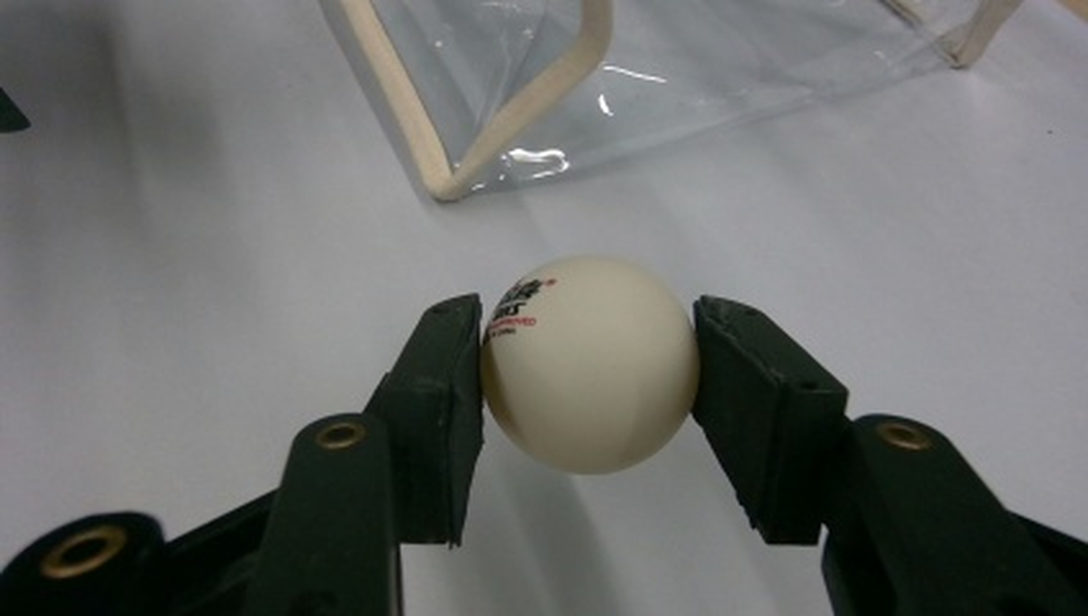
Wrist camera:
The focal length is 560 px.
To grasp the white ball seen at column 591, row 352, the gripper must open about 3.1 centimeters.
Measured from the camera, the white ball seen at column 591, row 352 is 7.2 centimeters away.
